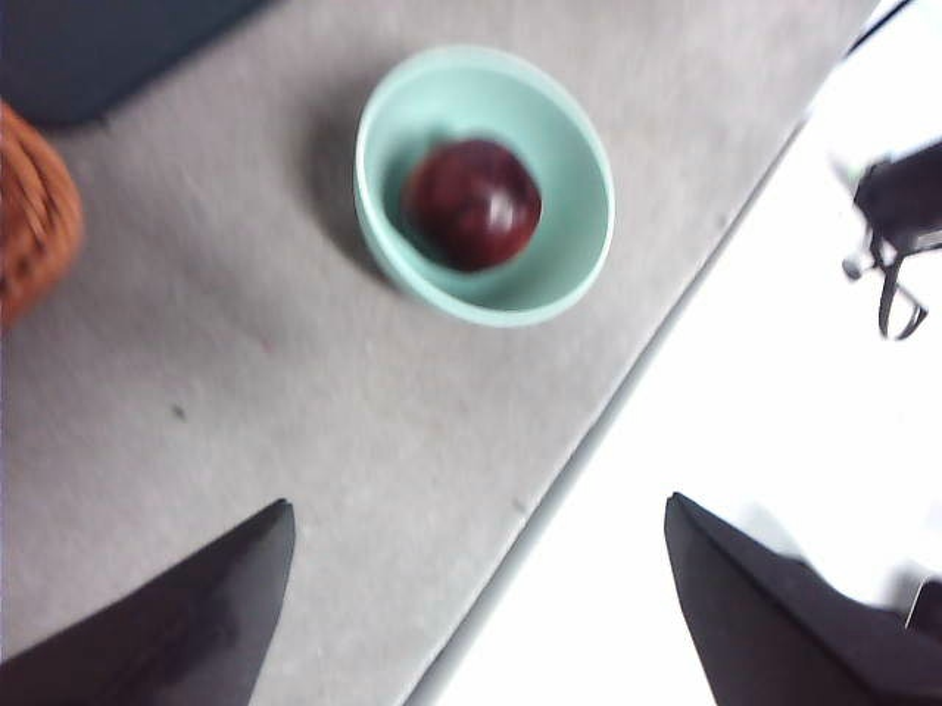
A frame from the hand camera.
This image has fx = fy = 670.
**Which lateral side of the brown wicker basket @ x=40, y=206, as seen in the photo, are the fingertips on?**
right

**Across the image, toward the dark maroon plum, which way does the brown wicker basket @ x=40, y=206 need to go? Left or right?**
right

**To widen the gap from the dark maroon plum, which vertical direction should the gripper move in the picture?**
down

